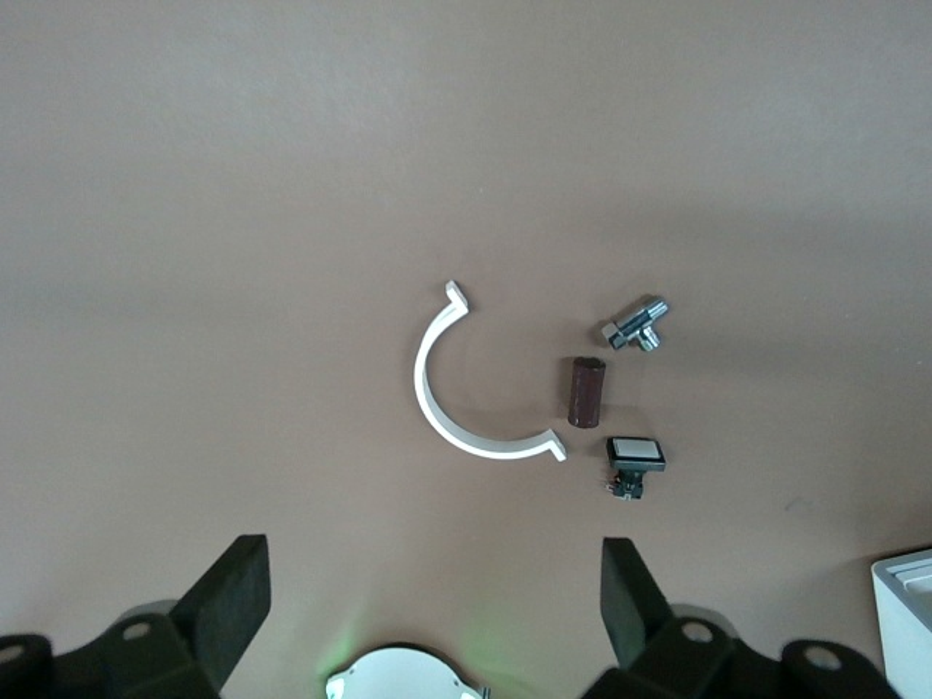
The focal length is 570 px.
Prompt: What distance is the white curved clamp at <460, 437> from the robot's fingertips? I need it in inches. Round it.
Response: 15

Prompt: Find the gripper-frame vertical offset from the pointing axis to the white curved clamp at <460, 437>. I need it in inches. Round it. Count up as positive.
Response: -2

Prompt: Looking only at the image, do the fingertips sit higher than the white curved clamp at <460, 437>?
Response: no

